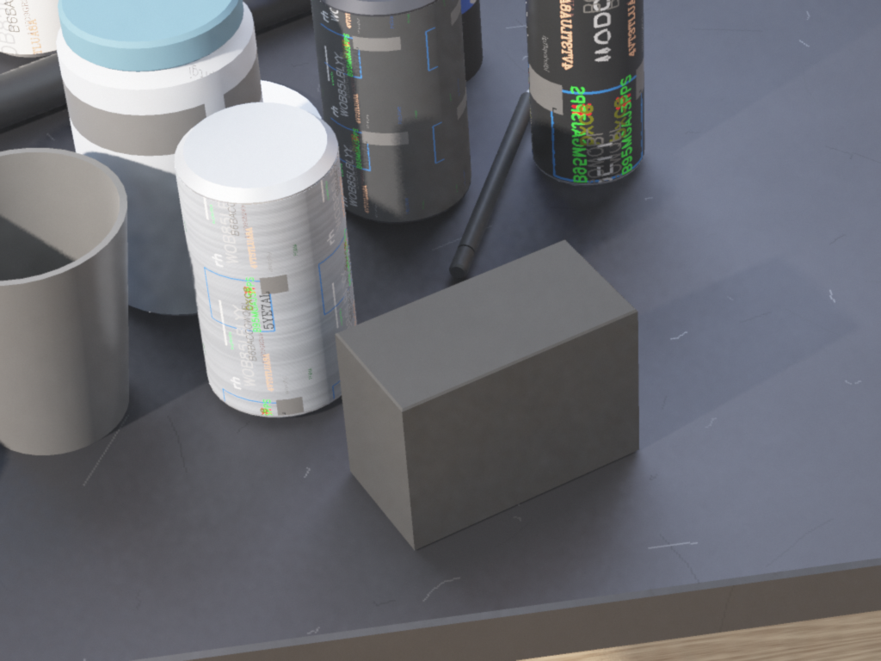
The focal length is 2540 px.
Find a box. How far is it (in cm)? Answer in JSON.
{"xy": [489, 392], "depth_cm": 98.1}
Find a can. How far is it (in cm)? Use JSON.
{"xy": [267, 255], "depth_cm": 101.4}
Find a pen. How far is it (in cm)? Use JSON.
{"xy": [491, 188], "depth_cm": 117.5}
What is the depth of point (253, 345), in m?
1.045
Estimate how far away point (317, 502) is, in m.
1.036
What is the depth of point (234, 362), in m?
1.056
